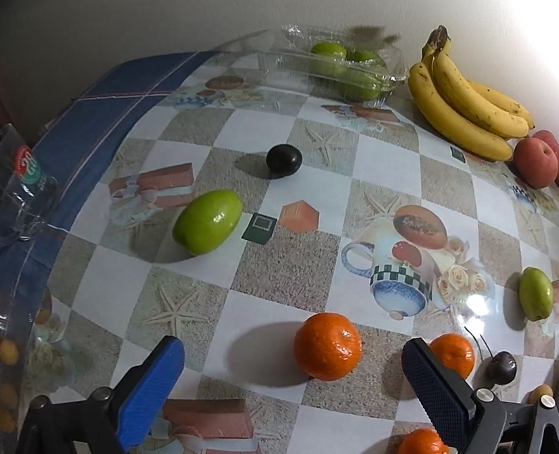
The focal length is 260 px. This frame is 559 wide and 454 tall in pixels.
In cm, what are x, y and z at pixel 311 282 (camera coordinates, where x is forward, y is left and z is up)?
(17.9, -2.2, -3.9)

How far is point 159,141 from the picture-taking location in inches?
9.86

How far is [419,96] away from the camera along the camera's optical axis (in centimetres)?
25.6

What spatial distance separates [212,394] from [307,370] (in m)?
0.07

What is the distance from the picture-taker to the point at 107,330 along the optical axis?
0.519 ft

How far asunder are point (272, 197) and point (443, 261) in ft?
0.50

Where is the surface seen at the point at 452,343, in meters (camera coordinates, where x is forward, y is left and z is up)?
(0.127, -0.110, -0.070)

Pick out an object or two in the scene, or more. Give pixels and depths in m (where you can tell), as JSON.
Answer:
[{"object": "orange", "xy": [327, 346], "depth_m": 0.126}, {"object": "dark plum", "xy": [283, 160], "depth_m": 0.210}, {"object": "green fruit", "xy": [208, 228], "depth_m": 0.167}, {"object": "glass mug", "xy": [13, 191]}]

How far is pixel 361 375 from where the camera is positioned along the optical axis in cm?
14.5

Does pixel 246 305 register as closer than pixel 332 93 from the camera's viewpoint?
Yes

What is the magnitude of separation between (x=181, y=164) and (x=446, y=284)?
25.7 cm

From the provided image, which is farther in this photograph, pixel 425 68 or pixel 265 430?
pixel 425 68

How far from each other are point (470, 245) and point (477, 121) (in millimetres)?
167

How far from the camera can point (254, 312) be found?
0.552 ft

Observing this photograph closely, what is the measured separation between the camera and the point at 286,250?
191 millimetres

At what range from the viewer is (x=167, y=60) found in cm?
38.5

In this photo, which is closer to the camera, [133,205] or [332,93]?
[133,205]

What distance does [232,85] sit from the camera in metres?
0.31
